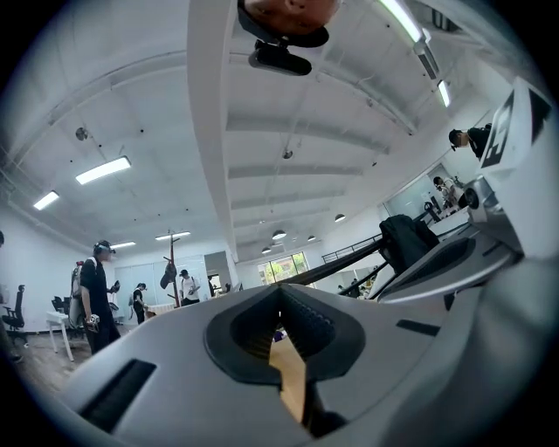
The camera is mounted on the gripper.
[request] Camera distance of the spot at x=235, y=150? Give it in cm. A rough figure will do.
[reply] Its depth is about 266 centimetres.
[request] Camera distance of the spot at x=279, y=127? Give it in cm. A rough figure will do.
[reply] Its depth is about 229 centimetres.
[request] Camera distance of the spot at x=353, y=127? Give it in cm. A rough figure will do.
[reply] Its depth is about 270 centimetres.
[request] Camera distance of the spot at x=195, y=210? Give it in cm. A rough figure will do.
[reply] Its depth is about 407 centimetres.
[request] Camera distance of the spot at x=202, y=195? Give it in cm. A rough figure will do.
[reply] Its depth is about 359 centimetres.
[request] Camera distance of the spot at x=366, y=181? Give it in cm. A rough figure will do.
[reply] Its depth is about 533 centimetres.
